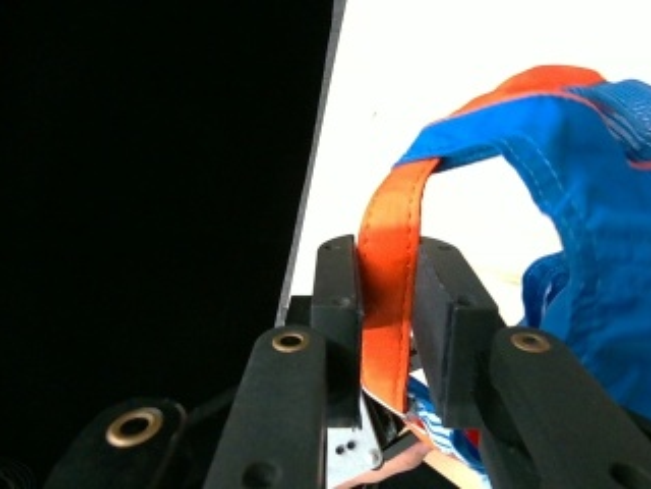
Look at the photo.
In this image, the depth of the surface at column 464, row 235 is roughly 46.1 cm.
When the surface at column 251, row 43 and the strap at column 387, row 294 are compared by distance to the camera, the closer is the strap at column 387, row 294.
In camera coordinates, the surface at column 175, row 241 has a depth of 120.6 cm.
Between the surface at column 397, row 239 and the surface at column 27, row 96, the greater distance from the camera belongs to the surface at column 27, row 96.
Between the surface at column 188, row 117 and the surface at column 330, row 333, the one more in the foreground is the surface at column 330, row 333.
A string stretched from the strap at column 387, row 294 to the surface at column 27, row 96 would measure 110.9 cm.
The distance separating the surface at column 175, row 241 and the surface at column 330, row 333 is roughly 119.8 cm.
